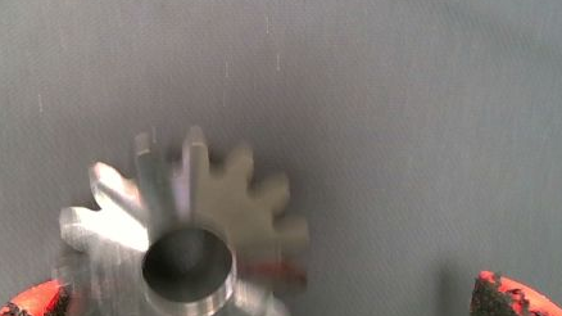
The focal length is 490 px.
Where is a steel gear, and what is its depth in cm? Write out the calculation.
Pixel: (225, 231)
Edges: (88, 291), (305, 222)
Apparent span = sqrt((305 - 88)**2 + (291 - 222)**2) = 228 px
True span ~ 4.0 cm
Depth = focal length * true span / apparent span = 490 * 4.0 / 228 = 8.6 cm
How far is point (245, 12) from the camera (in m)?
0.107
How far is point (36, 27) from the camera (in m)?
0.098
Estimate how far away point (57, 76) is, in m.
0.100
